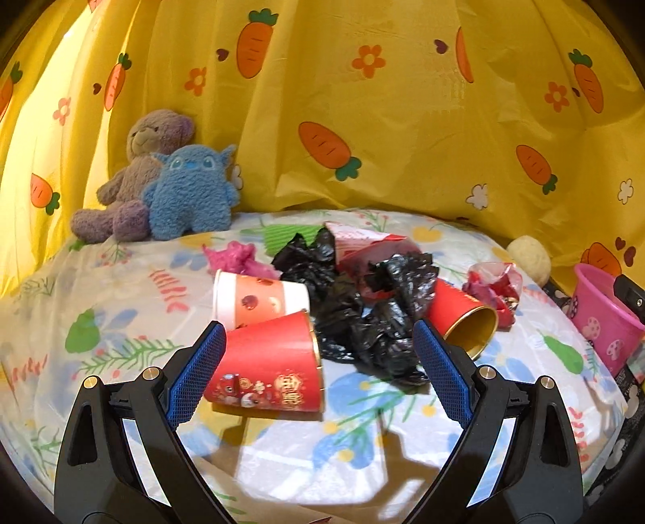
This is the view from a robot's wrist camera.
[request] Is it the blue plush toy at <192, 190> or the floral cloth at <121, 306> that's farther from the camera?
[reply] blue plush toy
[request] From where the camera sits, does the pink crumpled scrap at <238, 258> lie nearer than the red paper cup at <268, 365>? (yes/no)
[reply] no
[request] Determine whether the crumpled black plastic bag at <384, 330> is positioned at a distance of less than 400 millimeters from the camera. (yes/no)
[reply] yes
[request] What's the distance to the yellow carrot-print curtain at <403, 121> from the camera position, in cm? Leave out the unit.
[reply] 41.1
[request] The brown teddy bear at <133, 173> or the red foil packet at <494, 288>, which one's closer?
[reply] red foil packet
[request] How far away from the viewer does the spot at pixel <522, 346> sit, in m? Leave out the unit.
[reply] 0.206
